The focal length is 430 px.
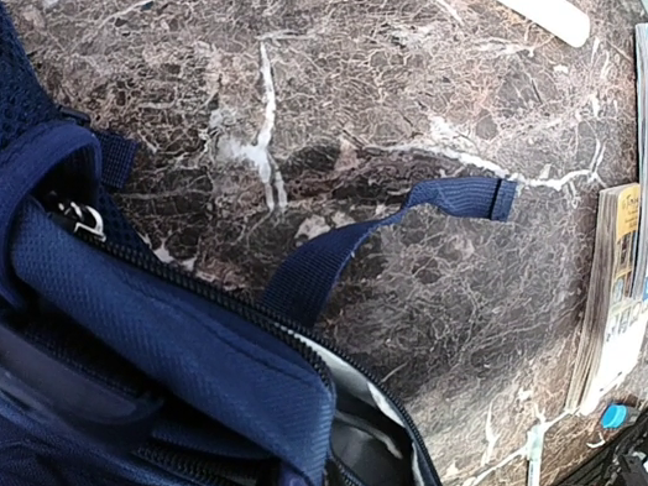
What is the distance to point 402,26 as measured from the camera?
181 millimetres

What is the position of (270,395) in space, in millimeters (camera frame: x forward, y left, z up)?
(73, 9, -27)

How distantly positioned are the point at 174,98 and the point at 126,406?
12.3cm

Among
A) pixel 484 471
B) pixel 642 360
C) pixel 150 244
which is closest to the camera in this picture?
pixel 150 244

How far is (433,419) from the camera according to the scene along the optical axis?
9.98 inches

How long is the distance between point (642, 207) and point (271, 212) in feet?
1.00

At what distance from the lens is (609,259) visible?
268 millimetres

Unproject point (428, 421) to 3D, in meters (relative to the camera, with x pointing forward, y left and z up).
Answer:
(0.252, -0.069, -0.114)

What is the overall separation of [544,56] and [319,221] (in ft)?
0.57

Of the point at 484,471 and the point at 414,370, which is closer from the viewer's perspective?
the point at 414,370

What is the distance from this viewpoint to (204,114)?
0.16 metres

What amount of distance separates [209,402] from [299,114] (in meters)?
0.13

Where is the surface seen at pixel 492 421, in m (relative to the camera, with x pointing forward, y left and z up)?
(0.281, -0.128, -0.131)

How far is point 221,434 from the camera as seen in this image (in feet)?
0.25

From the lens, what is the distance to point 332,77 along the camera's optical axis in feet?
0.57

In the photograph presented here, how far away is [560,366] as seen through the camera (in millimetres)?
300

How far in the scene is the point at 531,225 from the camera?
24.3cm

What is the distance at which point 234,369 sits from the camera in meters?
0.07

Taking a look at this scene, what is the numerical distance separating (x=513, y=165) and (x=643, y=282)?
190 mm

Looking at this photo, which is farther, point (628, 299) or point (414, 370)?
point (628, 299)

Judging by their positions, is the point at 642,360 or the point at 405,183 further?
the point at 642,360

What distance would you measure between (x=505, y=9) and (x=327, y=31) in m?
0.11

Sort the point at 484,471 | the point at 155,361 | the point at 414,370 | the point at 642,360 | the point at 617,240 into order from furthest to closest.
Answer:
the point at 642,360
the point at 484,471
the point at 617,240
the point at 414,370
the point at 155,361
